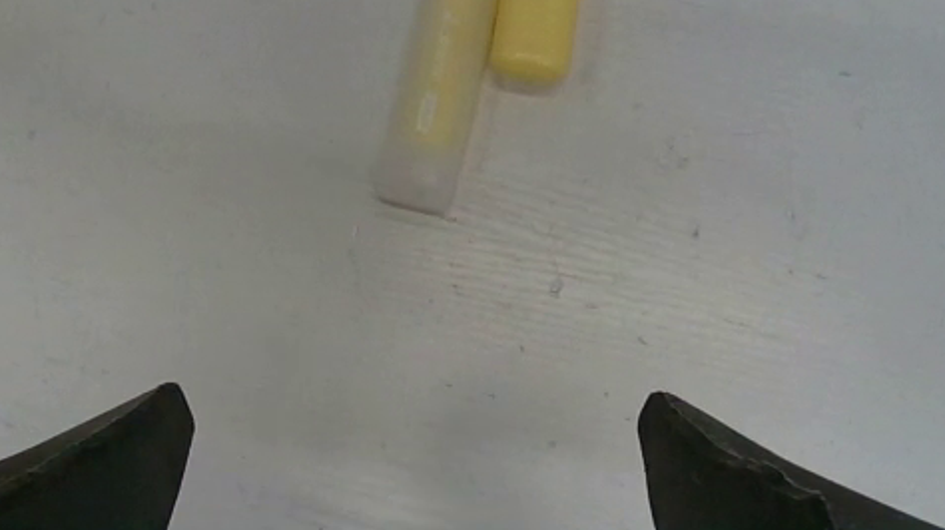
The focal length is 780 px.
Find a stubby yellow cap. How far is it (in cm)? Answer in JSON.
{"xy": [535, 28], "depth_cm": 23.3}
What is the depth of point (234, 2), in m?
0.255
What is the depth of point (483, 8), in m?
0.239
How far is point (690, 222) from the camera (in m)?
0.245
